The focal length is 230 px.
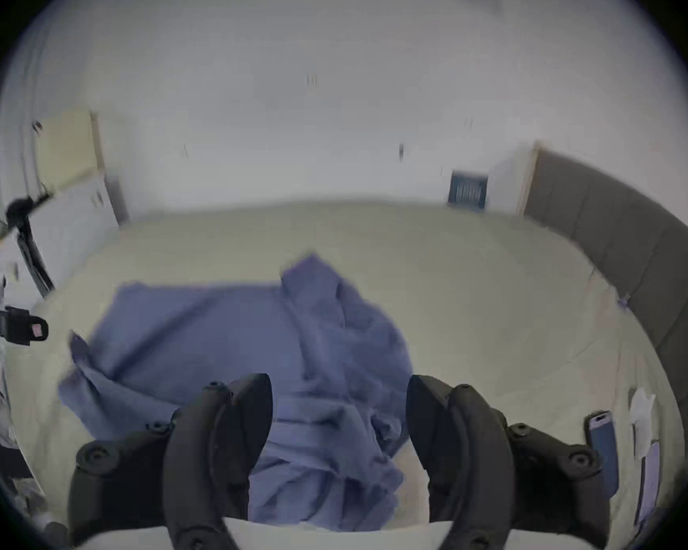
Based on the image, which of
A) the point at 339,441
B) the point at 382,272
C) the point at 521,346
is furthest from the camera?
the point at 382,272

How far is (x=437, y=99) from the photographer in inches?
25.26

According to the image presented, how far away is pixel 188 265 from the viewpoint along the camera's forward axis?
0.497m

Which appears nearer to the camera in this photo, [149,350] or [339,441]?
[339,441]

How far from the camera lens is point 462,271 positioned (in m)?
0.428

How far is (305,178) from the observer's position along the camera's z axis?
862 mm

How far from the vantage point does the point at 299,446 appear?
179 millimetres

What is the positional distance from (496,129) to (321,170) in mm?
760

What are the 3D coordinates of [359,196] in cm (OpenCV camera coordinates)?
(6.5, -32.2, 89.6)

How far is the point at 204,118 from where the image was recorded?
697 mm

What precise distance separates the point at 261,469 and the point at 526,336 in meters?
0.404

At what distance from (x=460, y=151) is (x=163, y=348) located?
1087 mm

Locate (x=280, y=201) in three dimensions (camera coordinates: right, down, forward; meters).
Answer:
(-0.275, -0.315, 0.919)

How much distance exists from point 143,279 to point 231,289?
0.328 m

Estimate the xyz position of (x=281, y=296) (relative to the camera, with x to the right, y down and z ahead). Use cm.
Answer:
(-10.5, 3.6, 36.9)

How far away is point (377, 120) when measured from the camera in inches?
28.18

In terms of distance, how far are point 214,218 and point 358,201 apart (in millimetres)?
597

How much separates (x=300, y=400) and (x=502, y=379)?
258 millimetres

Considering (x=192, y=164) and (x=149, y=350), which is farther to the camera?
(x=192, y=164)

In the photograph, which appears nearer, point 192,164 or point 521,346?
point 521,346

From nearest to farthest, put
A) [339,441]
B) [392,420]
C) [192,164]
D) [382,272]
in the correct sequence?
[339,441] → [392,420] → [382,272] → [192,164]

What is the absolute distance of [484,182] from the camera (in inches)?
31.72

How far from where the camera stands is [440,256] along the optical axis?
0.483 m
